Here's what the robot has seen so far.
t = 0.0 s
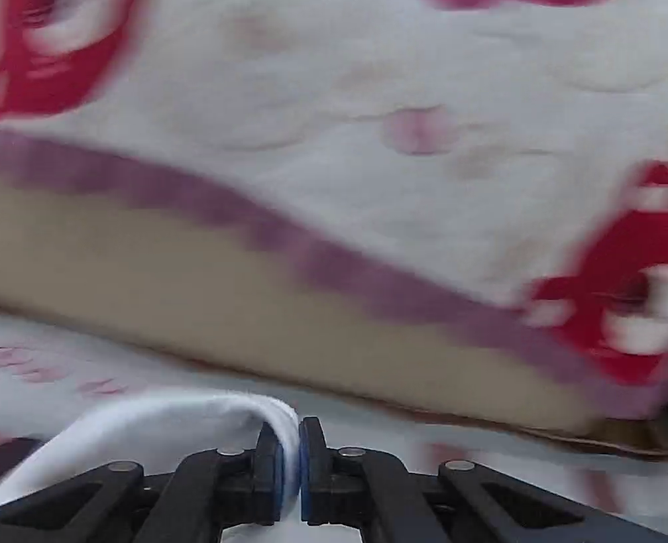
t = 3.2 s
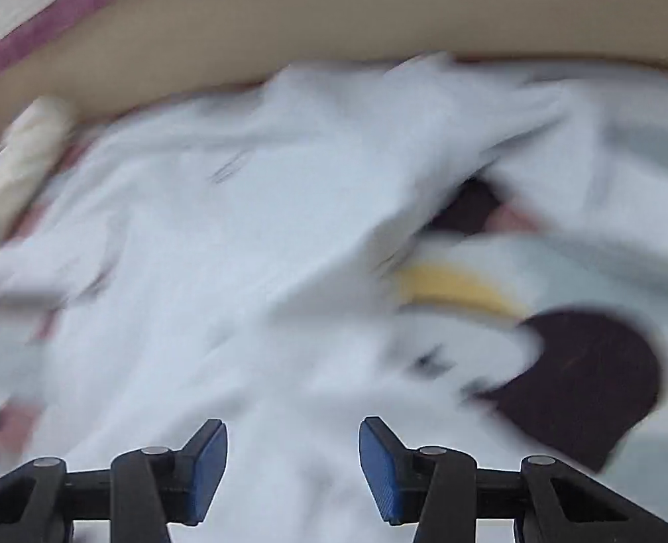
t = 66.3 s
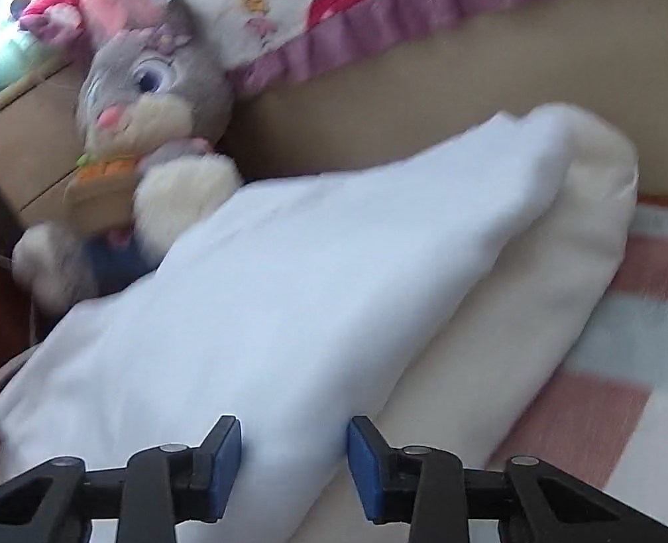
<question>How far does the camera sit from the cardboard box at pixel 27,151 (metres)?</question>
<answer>0.619</answer>
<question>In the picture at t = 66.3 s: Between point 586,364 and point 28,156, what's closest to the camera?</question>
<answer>point 586,364</answer>
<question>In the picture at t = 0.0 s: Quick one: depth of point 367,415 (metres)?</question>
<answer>0.467</answer>
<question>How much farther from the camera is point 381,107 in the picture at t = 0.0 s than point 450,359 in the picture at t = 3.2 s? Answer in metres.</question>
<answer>0.139</answer>
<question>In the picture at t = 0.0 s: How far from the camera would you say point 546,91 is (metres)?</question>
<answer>0.407</answer>
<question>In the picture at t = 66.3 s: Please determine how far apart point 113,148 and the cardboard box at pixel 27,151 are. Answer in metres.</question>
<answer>0.210</answer>
